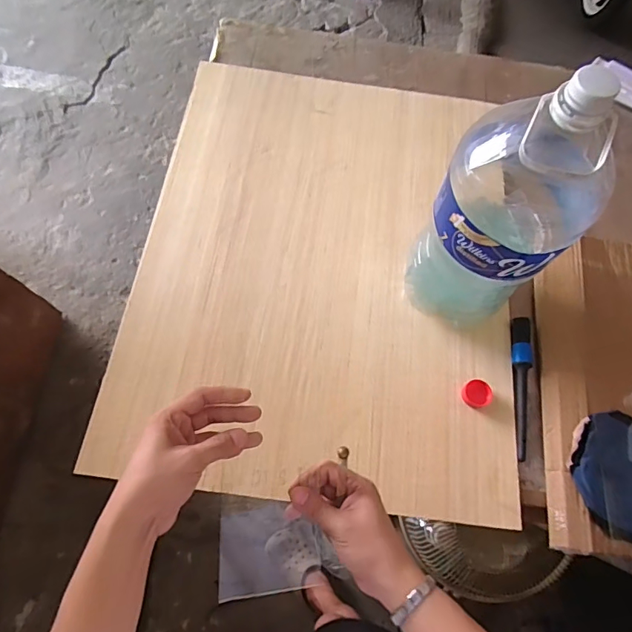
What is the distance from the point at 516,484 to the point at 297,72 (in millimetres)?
845

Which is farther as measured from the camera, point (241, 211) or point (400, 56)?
point (400, 56)

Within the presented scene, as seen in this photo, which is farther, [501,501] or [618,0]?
[618,0]

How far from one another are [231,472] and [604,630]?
115.0 centimetres

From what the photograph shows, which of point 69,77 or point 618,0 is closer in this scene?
point 69,77

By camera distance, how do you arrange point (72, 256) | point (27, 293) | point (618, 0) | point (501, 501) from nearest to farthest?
1. point (501, 501)
2. point (27, 293)
3. point (72, 256)
4. point (618, 0)

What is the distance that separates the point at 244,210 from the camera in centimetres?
78.3

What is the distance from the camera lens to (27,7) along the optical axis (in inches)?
79.44

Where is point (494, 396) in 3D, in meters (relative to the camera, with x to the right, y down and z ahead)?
(0.266, 0.120, 0.682)

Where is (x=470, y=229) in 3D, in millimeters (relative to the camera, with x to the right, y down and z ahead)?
(169, -94, 499)

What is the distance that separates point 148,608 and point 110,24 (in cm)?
226.4

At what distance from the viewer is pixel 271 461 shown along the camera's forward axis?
24.91 inches

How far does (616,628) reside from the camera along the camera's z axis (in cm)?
114.2

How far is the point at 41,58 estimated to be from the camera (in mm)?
1904

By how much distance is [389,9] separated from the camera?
86.03 inches

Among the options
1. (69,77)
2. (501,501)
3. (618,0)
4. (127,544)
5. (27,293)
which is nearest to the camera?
(127,544)

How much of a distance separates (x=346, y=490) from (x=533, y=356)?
41.9 centimetres

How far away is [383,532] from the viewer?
16.62 inches

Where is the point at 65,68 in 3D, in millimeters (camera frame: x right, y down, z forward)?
(-1036, -1024, 1895)

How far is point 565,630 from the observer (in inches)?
47.08

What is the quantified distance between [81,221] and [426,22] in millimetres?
1816

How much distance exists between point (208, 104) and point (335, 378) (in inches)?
22.49

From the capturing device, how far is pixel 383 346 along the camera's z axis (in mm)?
711
